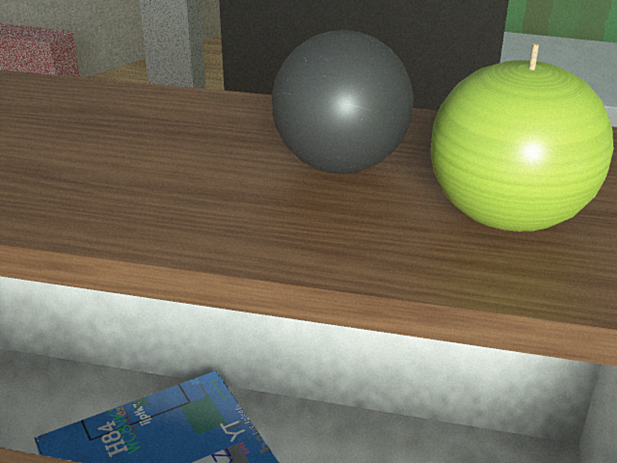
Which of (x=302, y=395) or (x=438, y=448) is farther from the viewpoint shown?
(x=302, y=395)

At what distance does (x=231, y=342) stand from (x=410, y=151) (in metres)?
0.15

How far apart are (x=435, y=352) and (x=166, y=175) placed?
168mm

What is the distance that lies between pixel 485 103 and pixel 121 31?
391.0 cm

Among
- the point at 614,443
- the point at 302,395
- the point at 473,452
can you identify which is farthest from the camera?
the point at 302,395

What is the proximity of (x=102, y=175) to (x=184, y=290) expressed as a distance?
0.09m

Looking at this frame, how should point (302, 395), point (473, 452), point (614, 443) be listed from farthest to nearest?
1. point (302, 395)
2. point (473, 452)
3. point (614, 443)

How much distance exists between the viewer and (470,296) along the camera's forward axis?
299 mm

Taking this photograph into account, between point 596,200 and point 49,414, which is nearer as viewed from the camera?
point 596,200

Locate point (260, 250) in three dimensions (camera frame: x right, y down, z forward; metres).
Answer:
(-0.020, 0.008, 0.325)

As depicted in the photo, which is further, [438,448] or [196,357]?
[196,357]

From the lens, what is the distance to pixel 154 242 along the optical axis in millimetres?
330

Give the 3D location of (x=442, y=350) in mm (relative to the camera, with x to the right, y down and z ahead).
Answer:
(71, 63, 415)

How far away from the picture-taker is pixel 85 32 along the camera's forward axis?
12.483ft

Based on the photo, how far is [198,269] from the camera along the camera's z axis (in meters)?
0.31

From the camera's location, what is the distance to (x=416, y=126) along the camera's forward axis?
428mm

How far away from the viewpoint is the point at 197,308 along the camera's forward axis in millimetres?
438

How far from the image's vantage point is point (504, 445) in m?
0.43

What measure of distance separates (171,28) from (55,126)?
94.62 inches

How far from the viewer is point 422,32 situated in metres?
2.24

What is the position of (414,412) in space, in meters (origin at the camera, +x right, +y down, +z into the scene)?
(0.060, 0.102, 0.443)

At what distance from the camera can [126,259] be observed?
0.32m

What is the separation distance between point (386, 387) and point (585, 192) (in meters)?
0.18
